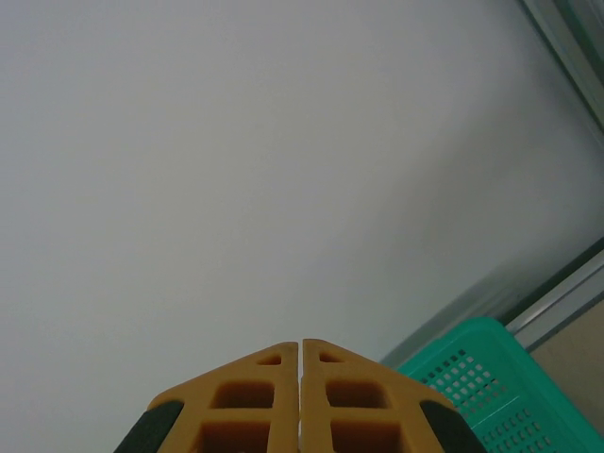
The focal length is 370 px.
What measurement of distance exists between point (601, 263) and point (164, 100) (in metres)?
0.53

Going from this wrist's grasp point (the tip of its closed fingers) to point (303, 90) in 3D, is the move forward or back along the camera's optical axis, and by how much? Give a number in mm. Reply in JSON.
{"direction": "forward", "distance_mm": 265}

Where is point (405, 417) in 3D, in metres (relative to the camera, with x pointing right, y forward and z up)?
(0.017, 0.060, -0.031)

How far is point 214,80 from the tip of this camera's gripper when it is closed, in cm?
31.4

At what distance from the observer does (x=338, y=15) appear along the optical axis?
1.100 ft

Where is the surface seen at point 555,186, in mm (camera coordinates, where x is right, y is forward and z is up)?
(309, 445, 46)

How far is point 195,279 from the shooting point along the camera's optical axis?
1.443ft

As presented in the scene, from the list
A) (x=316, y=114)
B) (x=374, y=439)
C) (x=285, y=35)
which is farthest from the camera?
(x=316, y=114)

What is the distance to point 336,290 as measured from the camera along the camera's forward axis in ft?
1.55

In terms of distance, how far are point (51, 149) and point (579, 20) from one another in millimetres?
473

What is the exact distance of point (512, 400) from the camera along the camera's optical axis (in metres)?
0.40

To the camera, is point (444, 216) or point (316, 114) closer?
point (316, 114)

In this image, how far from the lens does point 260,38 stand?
0.34 metres

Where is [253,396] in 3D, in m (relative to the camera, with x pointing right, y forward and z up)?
(-0.009, 0.074, -0.034)

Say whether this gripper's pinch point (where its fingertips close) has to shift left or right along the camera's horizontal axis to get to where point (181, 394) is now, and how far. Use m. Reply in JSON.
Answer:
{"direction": "left", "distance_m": 0.022}

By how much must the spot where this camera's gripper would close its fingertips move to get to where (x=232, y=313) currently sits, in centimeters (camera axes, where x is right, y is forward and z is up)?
(-8.5, 37.5, -7.9)

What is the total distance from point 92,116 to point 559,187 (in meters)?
0.52

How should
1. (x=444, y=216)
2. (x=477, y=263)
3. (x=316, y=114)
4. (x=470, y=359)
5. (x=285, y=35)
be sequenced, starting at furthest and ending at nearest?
(x=477, y=263), (x=444, y=216), (x=470, y=359), (x=316, y=114), (x=285, y=35)

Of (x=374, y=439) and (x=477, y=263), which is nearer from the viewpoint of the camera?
(x=374, y=439)

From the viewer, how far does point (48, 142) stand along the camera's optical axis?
352 mm

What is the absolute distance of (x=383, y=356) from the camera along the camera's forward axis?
1.761ft

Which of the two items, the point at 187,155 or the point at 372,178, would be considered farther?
the point at 372,178

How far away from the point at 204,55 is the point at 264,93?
0.209 feet

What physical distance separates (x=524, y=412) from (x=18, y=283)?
57.3 centimetres

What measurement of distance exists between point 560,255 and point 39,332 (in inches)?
26.50

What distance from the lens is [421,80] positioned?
36.9cm

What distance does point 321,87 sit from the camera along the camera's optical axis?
14.16 inches
